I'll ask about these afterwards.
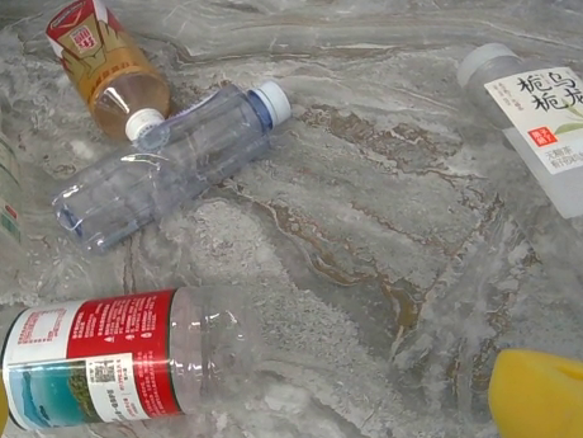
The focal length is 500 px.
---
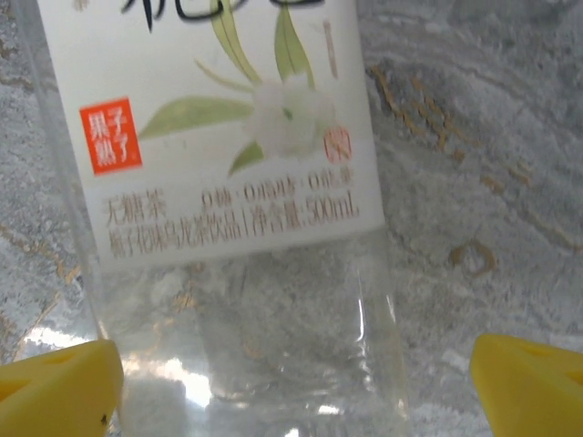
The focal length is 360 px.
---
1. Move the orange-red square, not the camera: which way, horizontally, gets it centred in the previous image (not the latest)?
left
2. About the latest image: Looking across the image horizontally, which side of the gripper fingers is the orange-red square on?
left
